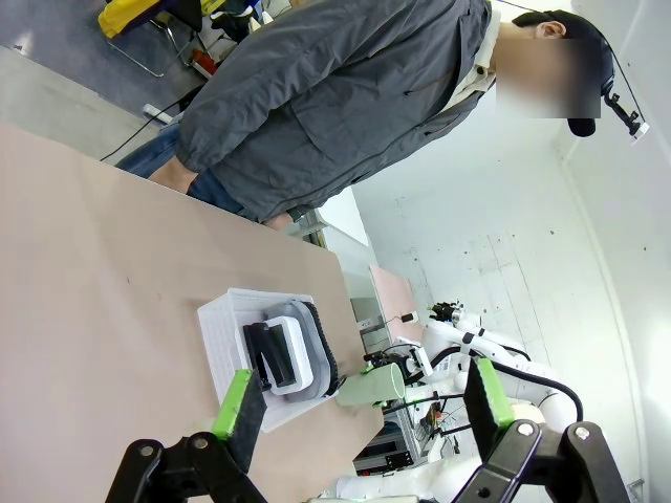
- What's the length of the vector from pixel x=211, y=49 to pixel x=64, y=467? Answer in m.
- 3.54 m.
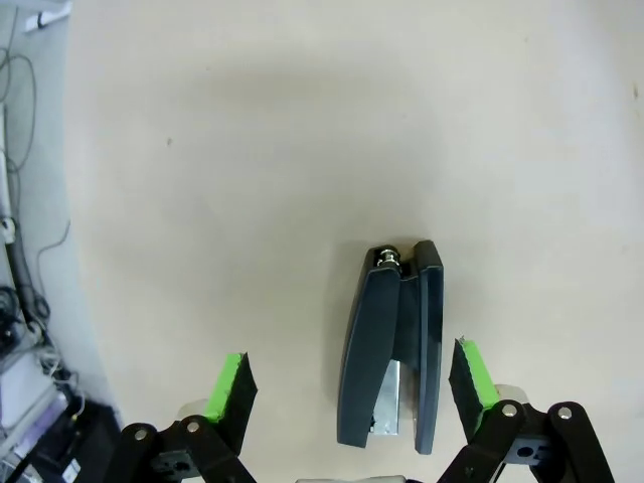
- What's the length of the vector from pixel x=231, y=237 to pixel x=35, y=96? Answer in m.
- 1.43 m.
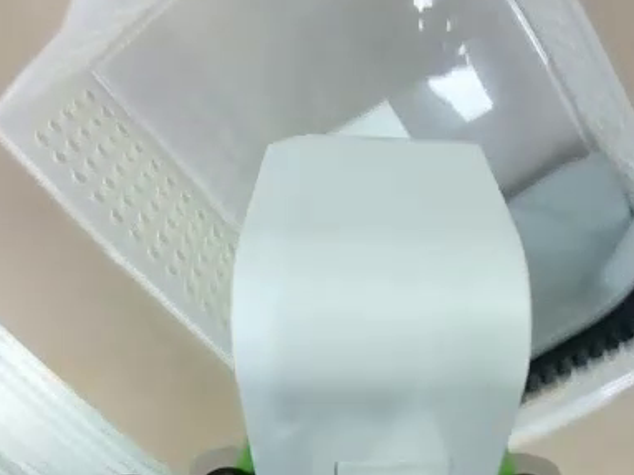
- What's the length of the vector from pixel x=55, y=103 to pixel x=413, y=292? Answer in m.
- 0.22 m.
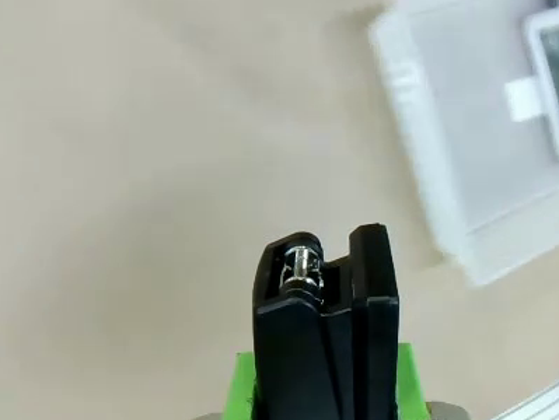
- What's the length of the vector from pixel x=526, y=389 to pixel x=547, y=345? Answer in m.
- 0.05 m.
